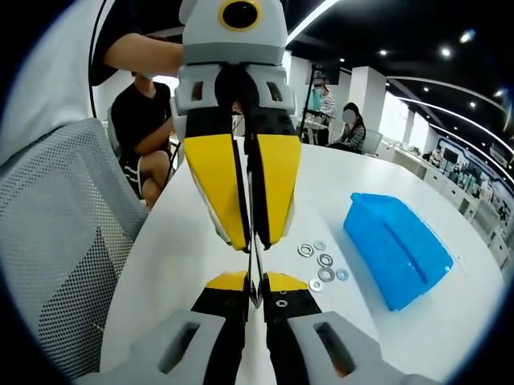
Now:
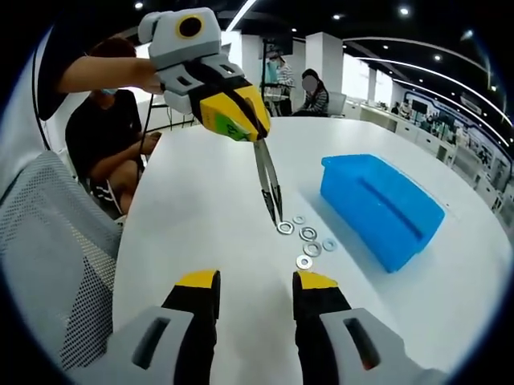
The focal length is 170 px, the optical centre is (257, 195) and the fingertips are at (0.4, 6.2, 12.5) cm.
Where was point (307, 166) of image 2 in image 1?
[336, 197]
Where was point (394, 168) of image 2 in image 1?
[415, 214]
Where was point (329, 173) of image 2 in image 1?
[355, 208]
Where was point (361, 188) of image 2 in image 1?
[380, 227]
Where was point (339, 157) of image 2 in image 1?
[366, 195]
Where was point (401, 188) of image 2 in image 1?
[417, 234]
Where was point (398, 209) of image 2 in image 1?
[411, 253]
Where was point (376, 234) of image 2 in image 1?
[386, 272]
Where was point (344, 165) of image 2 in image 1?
[370, 203]
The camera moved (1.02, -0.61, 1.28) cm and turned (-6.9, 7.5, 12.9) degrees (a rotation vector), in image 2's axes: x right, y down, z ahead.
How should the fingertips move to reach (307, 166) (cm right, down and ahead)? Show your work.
Match in image 1: (336, 197)
Lens distortion: small
With the camera's turn undone = (336, 197) rotated by (6.9, -7.5, -12.9) degrees = (308, 162)
Disparity in y = 162 - 166 = -4 px, too small to triangulate
Estimated depth ~ 30.2 cm
Right of the camera ~ 9.3 cm
Down from the camera ~ -5.4 cm
Offset = (right, down, depth) - fingertips = (9.3, -5.4, 30.2) - (0.4, 6.2, 12.5) = (8.9, -11.6, 17.7) cm
Between the fingers? no
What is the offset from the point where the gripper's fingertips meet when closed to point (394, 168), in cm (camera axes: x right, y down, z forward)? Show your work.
Match in image 1: (415, 214)
Lens distortion: too large to triangulate
Estimated depth ~ 19.6 cm
Right of the camera ~ 21.1 cm
Down from the camera ~ -4.1 cm
Offset = (right, down, depth) - fingertips = (21.1, -4.1, 19.6) - (0.4, 6.2, 12.5) = (20.7, -10.3, 7.1) cm
Between the fingers? no
